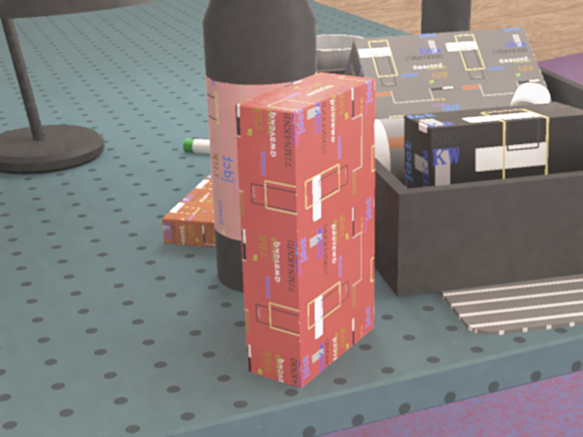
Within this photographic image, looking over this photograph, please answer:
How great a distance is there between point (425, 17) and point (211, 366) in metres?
0.679

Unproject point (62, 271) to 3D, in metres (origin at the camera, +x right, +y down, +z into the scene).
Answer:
(-0.172, 0.040, 0.714)

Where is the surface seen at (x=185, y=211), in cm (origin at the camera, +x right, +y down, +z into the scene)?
(-8.5, -0.5, 76.5)

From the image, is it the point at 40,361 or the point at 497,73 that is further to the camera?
the point at 497,73

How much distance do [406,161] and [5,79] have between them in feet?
2.525

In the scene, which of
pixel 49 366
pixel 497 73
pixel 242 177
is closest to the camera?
pixel 242 177

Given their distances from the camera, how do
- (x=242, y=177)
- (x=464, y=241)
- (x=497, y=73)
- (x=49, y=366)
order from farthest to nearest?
1. (x=497, y=73)
2. (x=464, y=241)
3. (x=49, y=366)
4. (x=242, y=177)

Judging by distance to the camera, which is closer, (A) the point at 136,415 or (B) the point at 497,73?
(A) the point at 136,415

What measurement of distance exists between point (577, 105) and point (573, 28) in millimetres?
5025

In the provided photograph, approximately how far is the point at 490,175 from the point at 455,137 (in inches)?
1.67

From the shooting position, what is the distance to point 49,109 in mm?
1167

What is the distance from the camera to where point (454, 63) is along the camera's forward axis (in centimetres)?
90.1

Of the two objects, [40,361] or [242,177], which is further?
[40,361]

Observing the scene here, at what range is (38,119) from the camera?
0.977 metres

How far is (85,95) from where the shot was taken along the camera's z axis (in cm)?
123.3

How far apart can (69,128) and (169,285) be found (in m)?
0.390

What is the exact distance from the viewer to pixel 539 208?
2.145 feet

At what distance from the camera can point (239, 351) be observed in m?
0.594

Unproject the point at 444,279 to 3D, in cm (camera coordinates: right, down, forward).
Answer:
(10.5, 4.2, 65.7)

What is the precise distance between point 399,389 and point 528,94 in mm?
345

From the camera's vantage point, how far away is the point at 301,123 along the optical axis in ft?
1.633

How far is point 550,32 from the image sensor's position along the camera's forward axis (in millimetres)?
5501

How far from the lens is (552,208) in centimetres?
65.6
